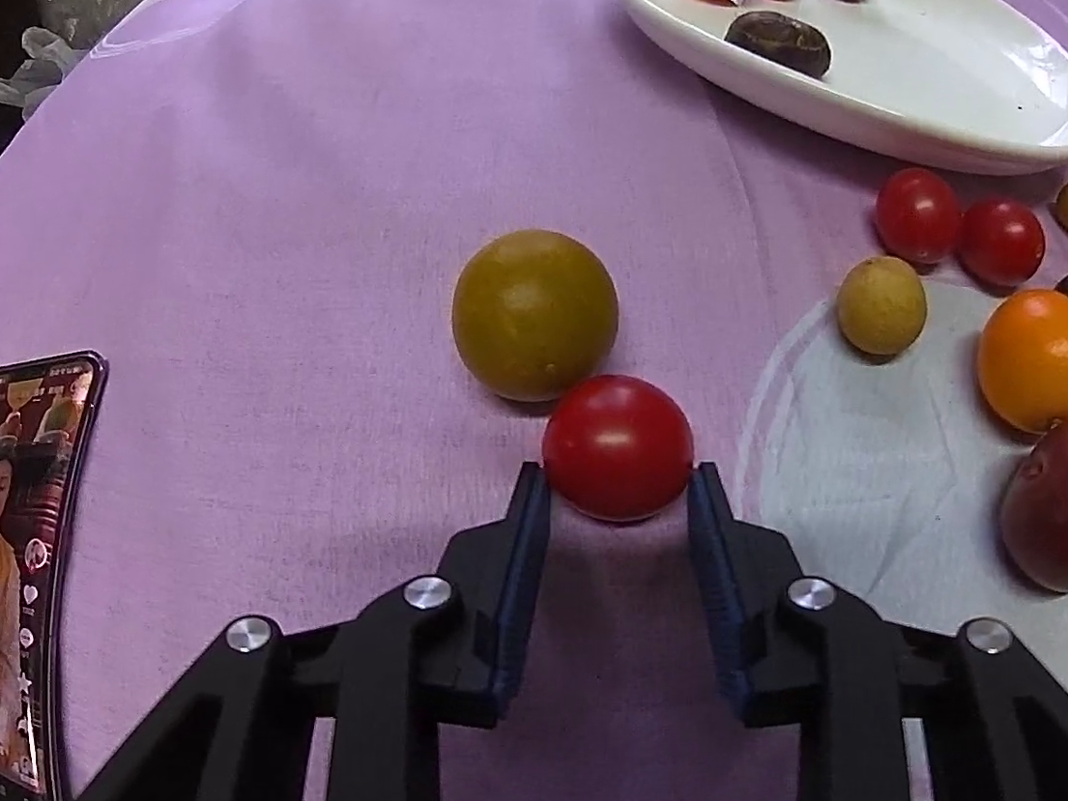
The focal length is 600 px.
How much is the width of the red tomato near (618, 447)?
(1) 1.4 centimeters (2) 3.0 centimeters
2
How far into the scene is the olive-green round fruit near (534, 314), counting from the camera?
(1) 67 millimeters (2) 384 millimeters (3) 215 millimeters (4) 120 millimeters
4
